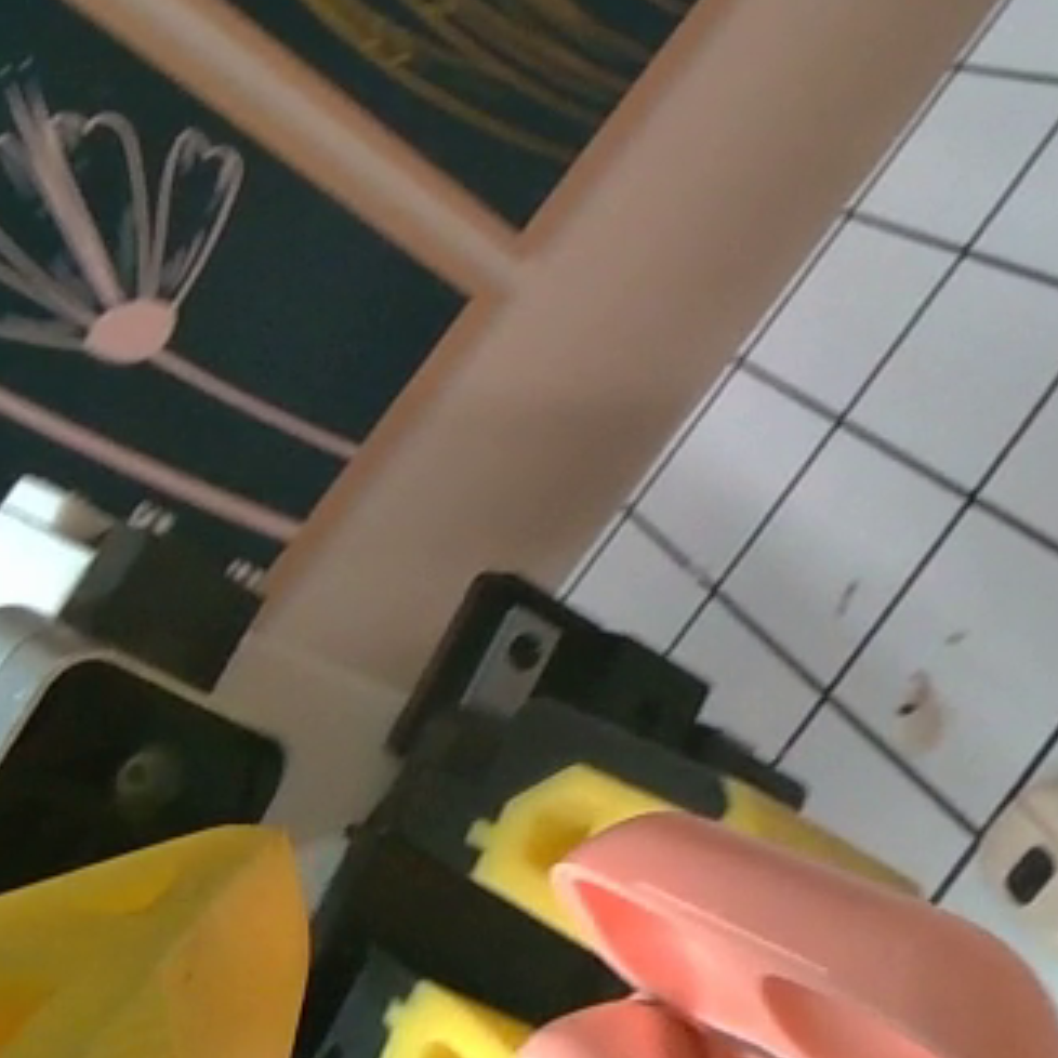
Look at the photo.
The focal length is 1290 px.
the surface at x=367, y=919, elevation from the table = 0.277 meters.
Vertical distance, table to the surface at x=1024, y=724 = 0.000 meters.
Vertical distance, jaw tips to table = 0.313 meters.
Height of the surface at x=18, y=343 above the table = 0.284 meters.
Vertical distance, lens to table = 0.381 meters.
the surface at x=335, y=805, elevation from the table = 0.279 meters.
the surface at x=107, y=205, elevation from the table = 0.289 meters.
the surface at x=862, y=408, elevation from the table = 0.000 meters.
